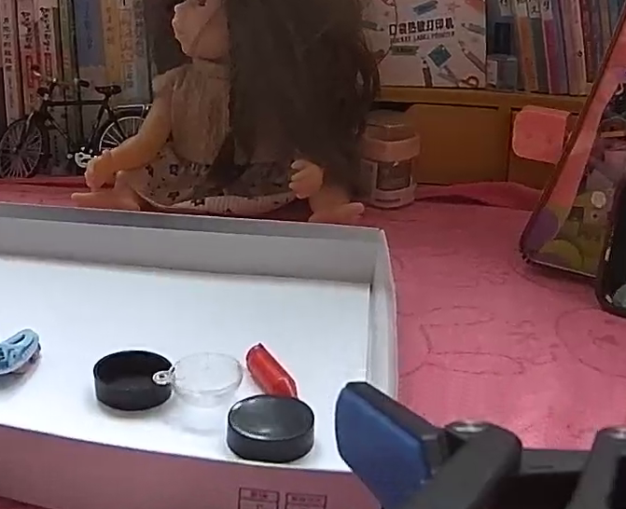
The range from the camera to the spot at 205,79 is 20 inches.
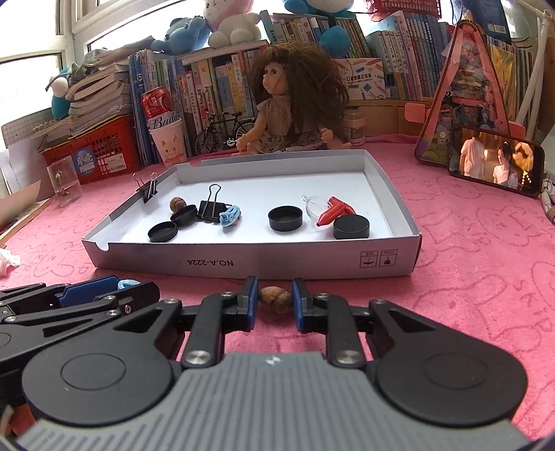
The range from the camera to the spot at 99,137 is 21 inches.
